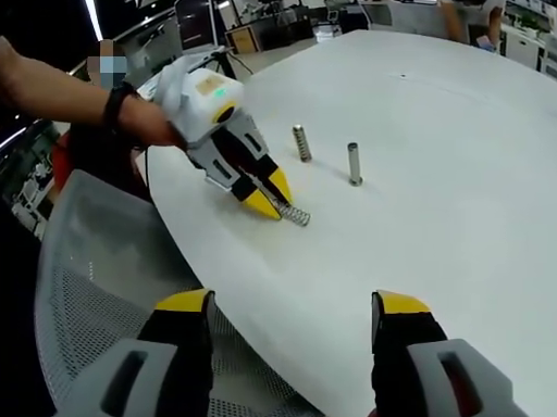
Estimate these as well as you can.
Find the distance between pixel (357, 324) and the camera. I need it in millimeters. 178 mm
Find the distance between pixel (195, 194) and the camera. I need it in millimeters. 361 mm
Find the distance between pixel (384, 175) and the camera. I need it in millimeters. 269 mm
